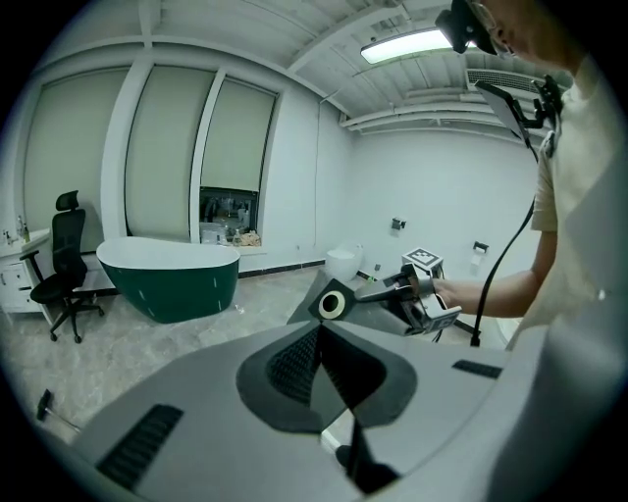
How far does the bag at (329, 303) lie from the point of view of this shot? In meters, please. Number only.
0.28
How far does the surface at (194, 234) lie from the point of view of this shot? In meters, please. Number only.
1.37
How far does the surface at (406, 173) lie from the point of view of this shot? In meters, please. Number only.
1.81
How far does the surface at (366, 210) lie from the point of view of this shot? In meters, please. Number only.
2.34
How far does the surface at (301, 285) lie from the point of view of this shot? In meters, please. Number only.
1.98
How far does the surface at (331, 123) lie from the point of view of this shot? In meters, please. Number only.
1.95
